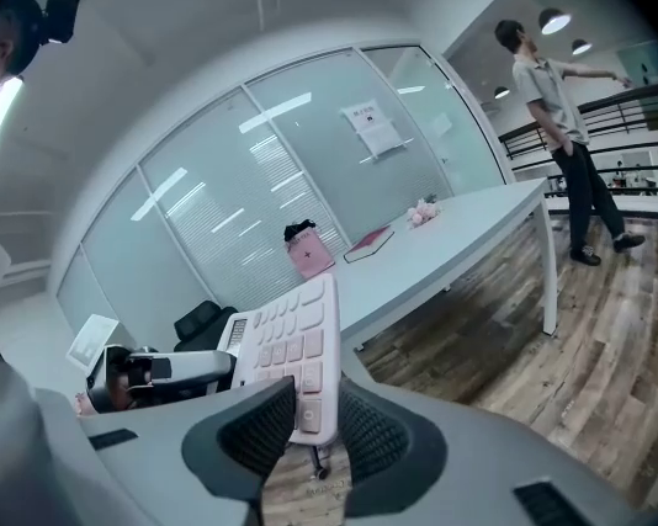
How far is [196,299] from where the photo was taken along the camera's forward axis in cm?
124.2

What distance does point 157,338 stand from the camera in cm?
118.8

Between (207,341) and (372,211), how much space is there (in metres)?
1.496

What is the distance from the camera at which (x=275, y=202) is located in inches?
51.39

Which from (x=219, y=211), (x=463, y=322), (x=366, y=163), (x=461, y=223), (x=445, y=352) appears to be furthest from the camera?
(x=366, y=163)

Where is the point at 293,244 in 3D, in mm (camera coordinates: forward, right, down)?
(1112, -211, -114)

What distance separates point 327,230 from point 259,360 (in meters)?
1.297

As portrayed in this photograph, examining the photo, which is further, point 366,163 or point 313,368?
point 366,163

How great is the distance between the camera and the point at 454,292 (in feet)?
4.686

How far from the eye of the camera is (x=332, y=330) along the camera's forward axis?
4.39 inches

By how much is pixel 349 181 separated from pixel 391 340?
1.276 meters

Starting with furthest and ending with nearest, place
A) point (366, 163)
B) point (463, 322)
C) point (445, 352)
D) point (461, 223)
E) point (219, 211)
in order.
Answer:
point (366, 163) → point (219, 211) → point (463, 322) → point (445, 352) → point (461, 223)

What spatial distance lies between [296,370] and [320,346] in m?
0.023

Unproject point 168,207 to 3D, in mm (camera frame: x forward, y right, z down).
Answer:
(1162, -1254, -478)

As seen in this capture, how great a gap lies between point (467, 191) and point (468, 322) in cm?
128.3

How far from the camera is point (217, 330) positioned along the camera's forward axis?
3.422 ft

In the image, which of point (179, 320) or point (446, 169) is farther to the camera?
point (446, 169)

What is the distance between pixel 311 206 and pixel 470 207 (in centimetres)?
99.7

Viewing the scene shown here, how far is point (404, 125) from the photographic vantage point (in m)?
1.413

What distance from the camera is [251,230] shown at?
1293 mm

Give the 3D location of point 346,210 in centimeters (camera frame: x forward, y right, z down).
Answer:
(140.1, 13.7, -40.3)

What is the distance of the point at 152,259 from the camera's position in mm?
1149

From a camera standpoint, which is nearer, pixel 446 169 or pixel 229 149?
pixel 229 149
